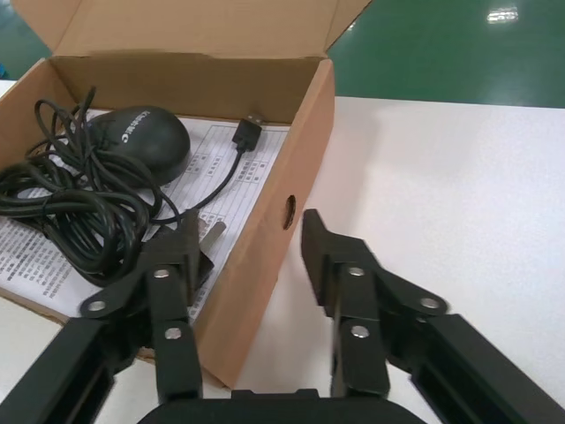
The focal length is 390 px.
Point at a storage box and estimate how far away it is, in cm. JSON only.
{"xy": [204, 57], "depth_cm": 24.2}
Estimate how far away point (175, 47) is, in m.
0.252
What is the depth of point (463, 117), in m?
0.217
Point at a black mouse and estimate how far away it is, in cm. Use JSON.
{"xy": [141, 130], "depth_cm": 23.3}
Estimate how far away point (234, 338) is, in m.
0.156
